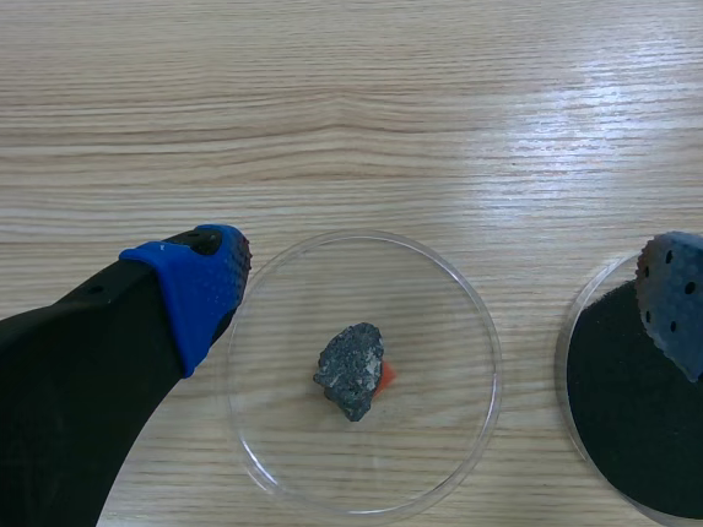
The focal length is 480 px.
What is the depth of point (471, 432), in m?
0.158
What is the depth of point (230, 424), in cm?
16.1
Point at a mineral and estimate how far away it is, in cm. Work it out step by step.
Location: (350, 371)
Edge pixels: (336, 404), (367, 323)
Apparent size = sqrt((367 - 336)^2 + (404 - 323)^2) = 87 px
True size ≈ 2.7 cm
Distance = focal length * true size / apparent size = 480 * 2.7 / 87 = 14.9 cm
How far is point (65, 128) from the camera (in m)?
0.181
